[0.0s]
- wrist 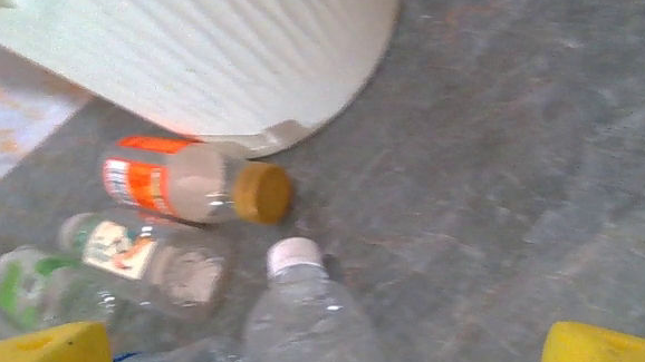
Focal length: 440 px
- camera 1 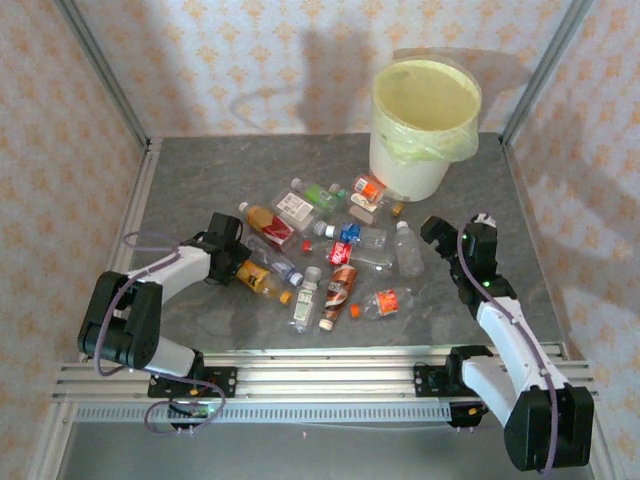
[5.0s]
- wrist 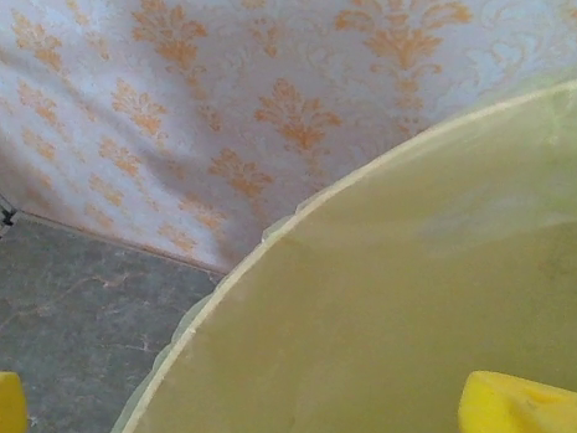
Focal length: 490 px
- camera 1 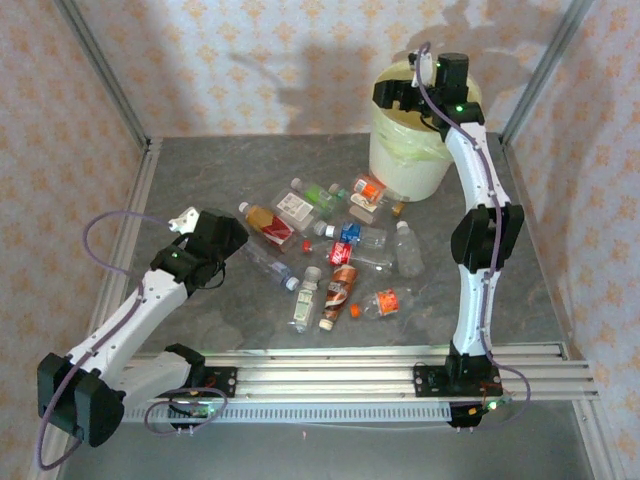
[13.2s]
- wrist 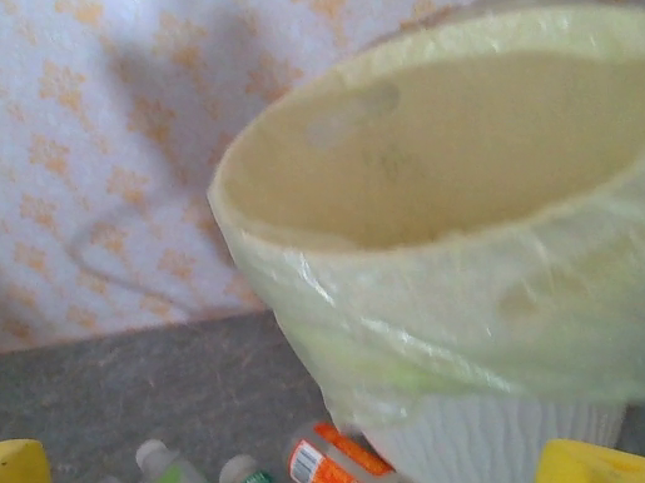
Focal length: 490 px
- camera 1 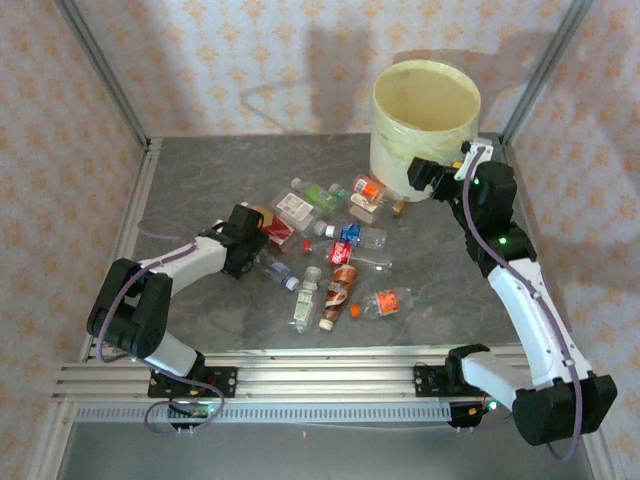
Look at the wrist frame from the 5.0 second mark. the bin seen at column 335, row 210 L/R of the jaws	right
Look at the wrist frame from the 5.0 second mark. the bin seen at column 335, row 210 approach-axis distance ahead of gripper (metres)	0.053
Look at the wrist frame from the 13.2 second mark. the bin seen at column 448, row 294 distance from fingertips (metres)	0.112
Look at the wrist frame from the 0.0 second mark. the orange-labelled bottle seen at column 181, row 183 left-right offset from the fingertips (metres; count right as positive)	-0.099
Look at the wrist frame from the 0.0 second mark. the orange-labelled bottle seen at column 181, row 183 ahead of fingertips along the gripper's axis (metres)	0.199
